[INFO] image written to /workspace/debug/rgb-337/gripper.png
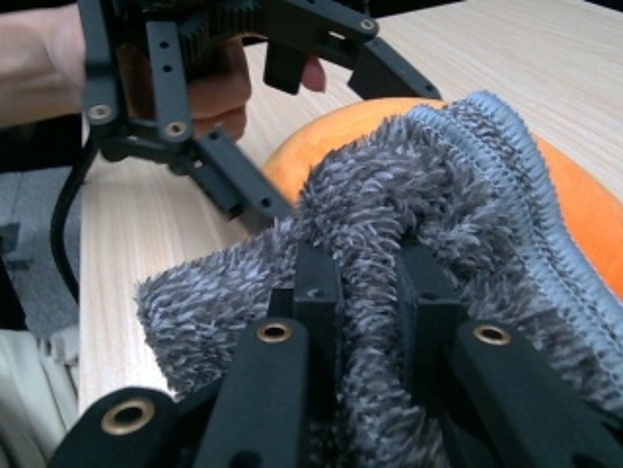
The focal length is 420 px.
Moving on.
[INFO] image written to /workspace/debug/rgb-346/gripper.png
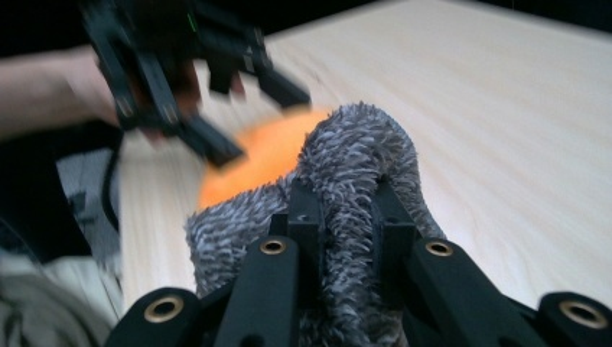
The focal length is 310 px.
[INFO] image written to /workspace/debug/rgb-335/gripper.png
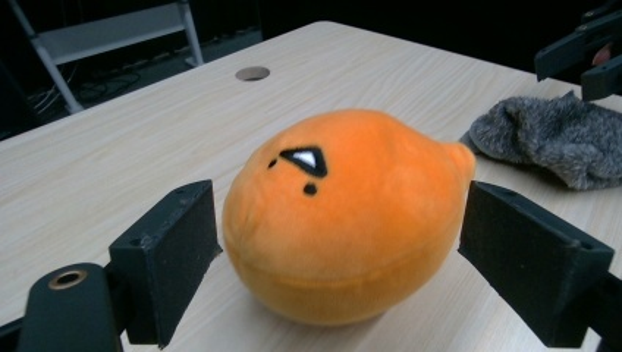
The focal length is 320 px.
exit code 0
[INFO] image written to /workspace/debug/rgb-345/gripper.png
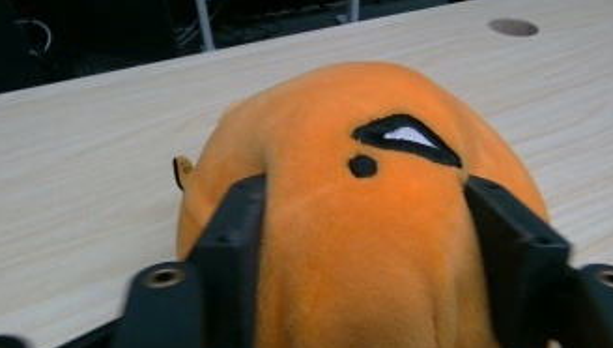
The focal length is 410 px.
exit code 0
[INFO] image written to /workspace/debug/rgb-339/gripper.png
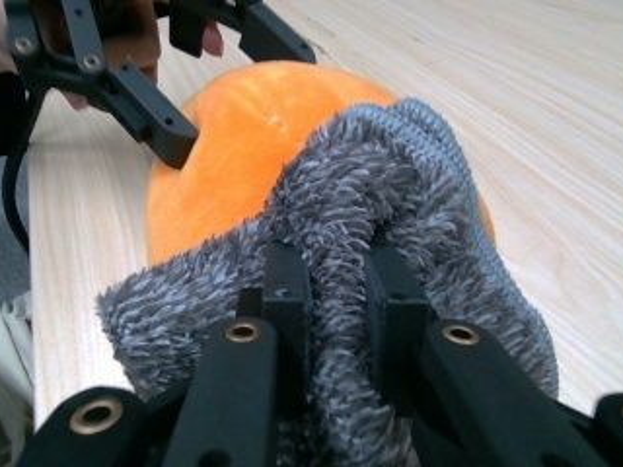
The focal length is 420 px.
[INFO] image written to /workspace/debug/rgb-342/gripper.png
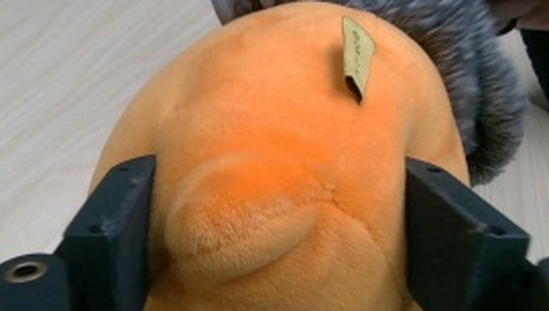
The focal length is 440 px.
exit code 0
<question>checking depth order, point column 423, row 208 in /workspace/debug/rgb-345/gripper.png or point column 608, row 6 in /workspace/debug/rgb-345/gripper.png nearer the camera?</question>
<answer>Point column 423, row 208 in /workspace/debug/rgb-345/gripper.png</answer>
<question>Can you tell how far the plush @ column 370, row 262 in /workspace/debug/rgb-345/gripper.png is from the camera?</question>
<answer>7.6 centimeters</answer>
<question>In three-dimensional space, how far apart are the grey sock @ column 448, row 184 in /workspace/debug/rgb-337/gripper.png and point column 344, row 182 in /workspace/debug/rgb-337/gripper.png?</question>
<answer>2.2 centimeters</answer>
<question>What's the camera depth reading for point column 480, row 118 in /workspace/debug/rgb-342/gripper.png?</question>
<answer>16.8 centimeters</answer>
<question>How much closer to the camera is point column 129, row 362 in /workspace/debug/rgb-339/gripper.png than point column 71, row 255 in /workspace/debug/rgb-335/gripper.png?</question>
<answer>15.6 centimeters</answer>
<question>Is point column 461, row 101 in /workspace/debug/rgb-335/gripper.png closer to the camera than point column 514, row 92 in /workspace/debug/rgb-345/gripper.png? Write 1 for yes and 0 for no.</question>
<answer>0</answer>
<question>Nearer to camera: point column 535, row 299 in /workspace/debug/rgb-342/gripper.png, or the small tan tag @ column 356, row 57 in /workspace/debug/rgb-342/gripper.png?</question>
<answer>Point column 535, row 299 in /workspace/debug/rgb-342/gripper.png</answer>
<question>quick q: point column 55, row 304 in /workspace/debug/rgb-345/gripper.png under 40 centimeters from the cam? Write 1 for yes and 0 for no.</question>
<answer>1</answer>
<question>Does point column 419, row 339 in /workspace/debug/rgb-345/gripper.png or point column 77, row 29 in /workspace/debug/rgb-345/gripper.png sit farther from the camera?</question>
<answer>Point column 77, row 29 in /workspace/debug/rgb-345/gripper.png</answer>
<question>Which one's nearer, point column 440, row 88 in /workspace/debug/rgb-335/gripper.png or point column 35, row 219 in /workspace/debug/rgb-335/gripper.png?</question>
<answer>Point column 35, row 219 in /workspace/debug/rgb-335/gripper.png</answer>
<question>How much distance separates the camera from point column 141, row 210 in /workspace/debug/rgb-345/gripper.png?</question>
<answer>23.3 centimeters</answer>
